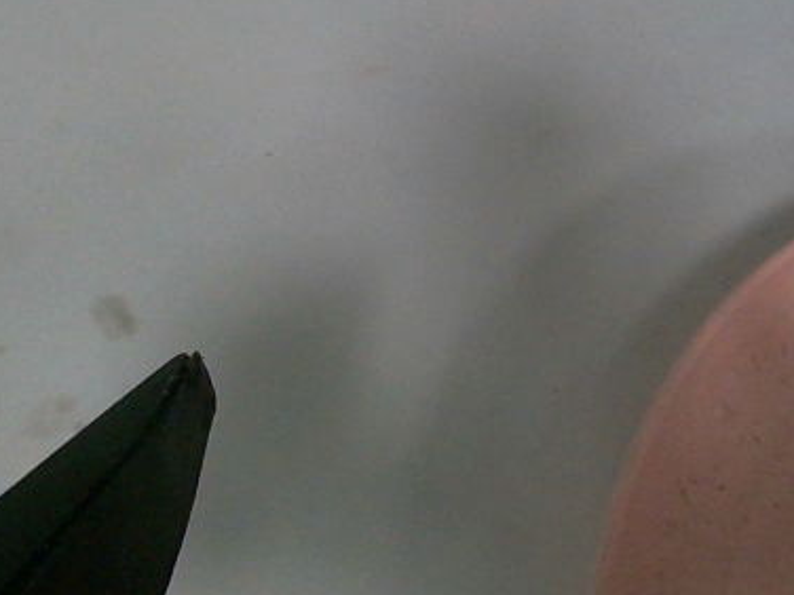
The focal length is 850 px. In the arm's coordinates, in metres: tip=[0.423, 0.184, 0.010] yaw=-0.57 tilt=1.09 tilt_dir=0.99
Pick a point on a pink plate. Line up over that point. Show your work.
Pink plate: at (767, 553)
Where the gripper would land: (482, 519)
Error right in the image ≈ 0.058 m
Error up in the image ≈ -0.008 m
Image right, in the arm's axes = (cos(yaw), sin(yaw)) = (cos(-0.57), sin(-0.57)) = (0.842, -0.540)
Image up, in the arm's axes = (-sin(yaw), cos(yaw)) = (0.540, 0.842)
Move = error right * image right + error up * image up = 0.058 * (0.842, -0.540) + (-0.008) * (0.540, 0.842) = (0.045, -0.038) m
Target = tip + move = (0.423, 0.184) + (0.045, -0.038) = (0.468, 0.146) m
Distance to move = sqrt(0.045^2 + (-0.038)^2) = 0.059 m
Lined up before the move (within 0.02 m)? 0.059 >= 0.02, so no
